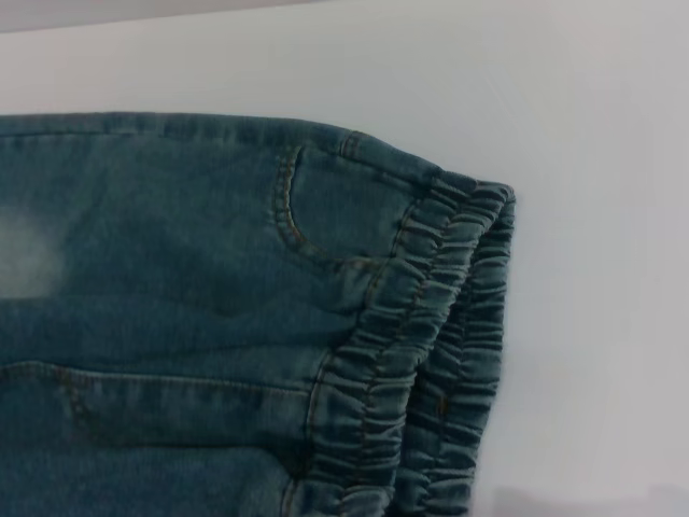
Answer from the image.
distance between the gathered waistband seen at 432,346 and pixel 264,414	83 millimeters.
est. distance pixel 248,489 to pixel 75,501	92 millimeters.
the gathered waistband seen at 432,346 depth from viewpoint	293 millimeters.
distance camera to pixel 234,455	292 millimeters.
pixel 553,237 camera distance	323 millimeters.
distance camera to pixel 307,95	414 millimeters.
sensor-to-pixel 264,414 distance	299 millimeters.
